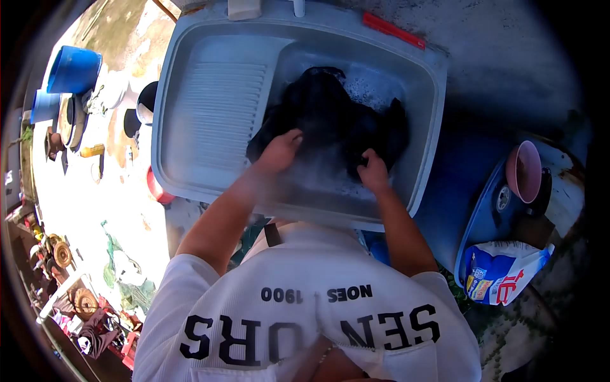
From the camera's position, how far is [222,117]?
0.470 meters

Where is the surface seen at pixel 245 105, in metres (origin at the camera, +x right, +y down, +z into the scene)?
(-0.150, -0.222, 0.469)

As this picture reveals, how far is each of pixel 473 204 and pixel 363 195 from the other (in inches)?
14.99

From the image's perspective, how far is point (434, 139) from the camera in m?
0.445

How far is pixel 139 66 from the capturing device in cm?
116.8

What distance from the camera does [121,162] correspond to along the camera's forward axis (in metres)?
1.434

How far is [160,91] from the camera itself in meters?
0.389

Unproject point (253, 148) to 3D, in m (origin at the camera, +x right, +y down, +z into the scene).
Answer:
(-0.116, -0.097, 0.450)

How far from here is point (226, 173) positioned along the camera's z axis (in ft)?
1.682

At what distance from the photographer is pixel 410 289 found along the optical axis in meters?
0.194

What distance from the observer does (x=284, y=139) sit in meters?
0.430

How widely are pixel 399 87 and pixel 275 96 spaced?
42.0 cm

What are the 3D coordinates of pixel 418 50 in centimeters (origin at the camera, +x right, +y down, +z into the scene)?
(31.7, -37.7, 36.0)

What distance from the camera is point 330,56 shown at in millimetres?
509

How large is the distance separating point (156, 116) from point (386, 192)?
0.656m

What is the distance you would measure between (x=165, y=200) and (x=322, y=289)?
164.7cm
